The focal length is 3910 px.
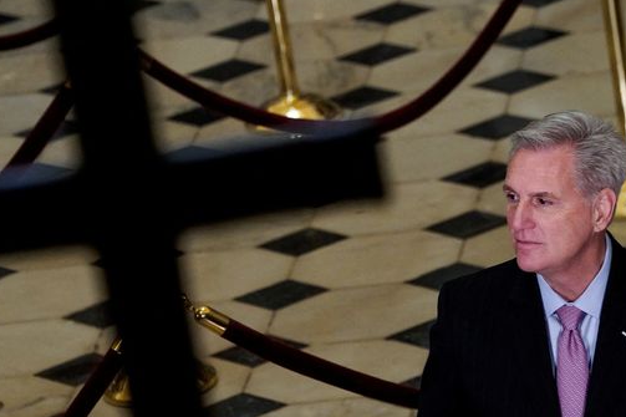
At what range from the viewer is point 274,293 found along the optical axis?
13.7 m

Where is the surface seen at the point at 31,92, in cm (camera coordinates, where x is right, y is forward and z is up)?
(-131, 1817, 54)

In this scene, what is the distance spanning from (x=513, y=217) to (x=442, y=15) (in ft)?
40.0

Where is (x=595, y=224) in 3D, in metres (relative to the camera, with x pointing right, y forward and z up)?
(0.47, 6.57, -0.03)

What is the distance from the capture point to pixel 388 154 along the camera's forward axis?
15797 millimetres

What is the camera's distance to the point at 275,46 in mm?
16795

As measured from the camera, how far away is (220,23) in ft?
63.3

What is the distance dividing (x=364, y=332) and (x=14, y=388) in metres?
1.15

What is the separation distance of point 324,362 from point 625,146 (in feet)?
8.36

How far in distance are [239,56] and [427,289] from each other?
5192 millimetres

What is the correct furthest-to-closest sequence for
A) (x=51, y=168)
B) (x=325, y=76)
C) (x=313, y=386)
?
1. (x=325, y=76)
2. (x=313, y=386)
3. (x=51, y=168)

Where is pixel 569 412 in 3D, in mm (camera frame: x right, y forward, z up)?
(428, 6529, -340)

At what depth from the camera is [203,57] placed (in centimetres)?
1840

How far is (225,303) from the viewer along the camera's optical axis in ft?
44.4

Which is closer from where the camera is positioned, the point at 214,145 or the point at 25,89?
the point at 214,145

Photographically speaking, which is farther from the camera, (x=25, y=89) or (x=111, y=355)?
(x=25, y=89)

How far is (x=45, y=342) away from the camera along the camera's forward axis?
13311 mm

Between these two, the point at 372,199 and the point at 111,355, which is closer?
the point at 372,199

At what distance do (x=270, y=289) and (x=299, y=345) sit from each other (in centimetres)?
98

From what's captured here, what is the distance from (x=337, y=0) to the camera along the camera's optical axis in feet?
63.8

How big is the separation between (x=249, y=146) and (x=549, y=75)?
508 inches

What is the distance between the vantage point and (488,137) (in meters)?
15.8

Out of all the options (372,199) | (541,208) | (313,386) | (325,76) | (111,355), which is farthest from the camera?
(325,76)
